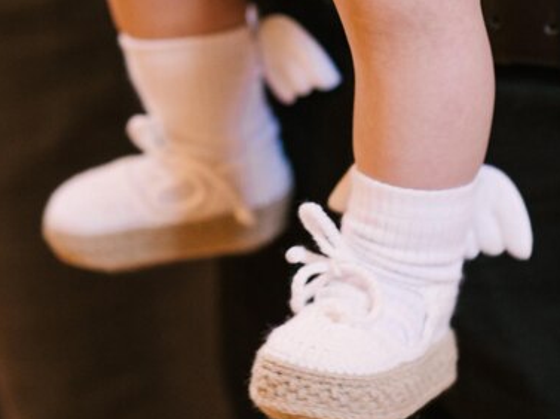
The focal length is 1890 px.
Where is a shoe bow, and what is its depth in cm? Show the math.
Position in the image: (331, 272)
Edge pixels: (299, 210), (361, 321)
Span in pixels = √((361 − 299)² + (321 − 210)²) = 127 px
True span ≈ 5.0 cm
Distance = focal length × true span / span in pixels = 1890 × 5.0 / 127 = 74.4 cm
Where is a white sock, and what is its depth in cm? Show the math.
Position in the image: (213, 104)
Edge pixels: (124, 34), (285, 186)
Span in pixels = √((285 − 124)² + (186 − 34)²) = 221 px
True span ≈ 10.5 cm
Distance = focal length × true span / span in pixels = 1890 × 10.5 / 221 = 89.8 cm
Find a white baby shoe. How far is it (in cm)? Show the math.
Position in the image: (195, 152)
Edge pixels: (91, 268), (302, 27)
Span in pixels = √((302 − 91)² + (268 − 27)²) = 320 px
True span ≈ 15.3 cm
Distance = focal length × true span / span in pixels = 1890 × 15.3 / 320 = 90.4 cm
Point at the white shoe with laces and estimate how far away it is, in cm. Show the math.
Position in the image: (375, 324)
Edge pixels: (271, 416), (517, 196)
Span in pixels = √((517 − 271)² + (416 − 196)²) = 330 px
True span ≈ 12.8 cm
Distance = focal length × true span / span in pixels = 1890 × 12.8 / 330 = 73.3 cm
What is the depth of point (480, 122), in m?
0.729
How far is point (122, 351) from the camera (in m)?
1.188
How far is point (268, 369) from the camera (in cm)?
71.4
